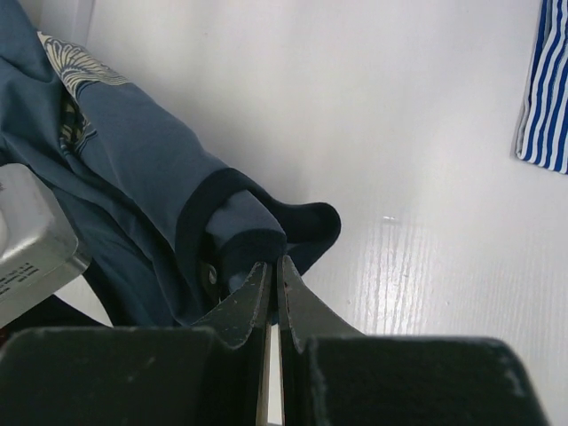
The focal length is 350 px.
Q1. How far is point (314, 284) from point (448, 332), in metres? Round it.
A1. ~0.11 metres

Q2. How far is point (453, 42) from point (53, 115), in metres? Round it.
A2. ~0.32 metres

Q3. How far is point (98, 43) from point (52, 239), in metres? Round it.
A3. ~0.27 metres

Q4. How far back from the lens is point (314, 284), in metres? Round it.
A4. ~0.28 metres

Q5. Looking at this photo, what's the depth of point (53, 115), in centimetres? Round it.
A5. ~26 centimetres

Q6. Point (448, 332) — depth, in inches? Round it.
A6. ~11 inches

